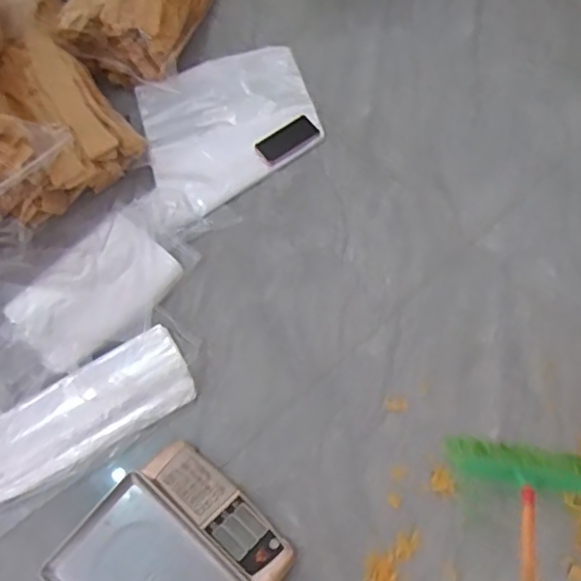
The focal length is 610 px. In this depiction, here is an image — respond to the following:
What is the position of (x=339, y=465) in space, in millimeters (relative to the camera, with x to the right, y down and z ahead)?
(99, 351, 1243)

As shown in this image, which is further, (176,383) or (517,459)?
(176,383)

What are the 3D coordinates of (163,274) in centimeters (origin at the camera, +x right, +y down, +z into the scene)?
(-28.4, -3.6, 138.9)

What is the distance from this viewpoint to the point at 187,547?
3.735 ft

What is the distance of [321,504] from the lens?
122.6 centimetres

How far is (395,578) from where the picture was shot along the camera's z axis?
1.159 meters

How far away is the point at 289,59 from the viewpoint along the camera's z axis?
156.0 centimetres

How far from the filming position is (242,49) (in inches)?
61.03

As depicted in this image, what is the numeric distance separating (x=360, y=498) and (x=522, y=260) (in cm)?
61.7

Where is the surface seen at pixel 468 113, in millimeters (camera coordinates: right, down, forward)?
(441, -439, 1472)

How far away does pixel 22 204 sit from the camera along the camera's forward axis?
134.4 cm

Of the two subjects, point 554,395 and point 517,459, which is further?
point 554,395

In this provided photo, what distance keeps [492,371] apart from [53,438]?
2.994ft

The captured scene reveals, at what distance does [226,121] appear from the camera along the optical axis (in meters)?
1.481

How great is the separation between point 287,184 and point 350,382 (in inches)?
19.34

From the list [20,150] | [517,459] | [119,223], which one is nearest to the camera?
[517,459]

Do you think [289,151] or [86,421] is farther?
[289,151]

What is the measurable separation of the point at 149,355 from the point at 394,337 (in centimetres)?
52.7

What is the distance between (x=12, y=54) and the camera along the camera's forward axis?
134.2 centimetres

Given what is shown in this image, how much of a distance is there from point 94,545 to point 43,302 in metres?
0.515

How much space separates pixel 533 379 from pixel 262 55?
1.022m

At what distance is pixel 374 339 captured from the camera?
1.334 metres

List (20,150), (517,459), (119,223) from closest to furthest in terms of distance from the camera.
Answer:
(517,459)
(20,150)
(119,223)
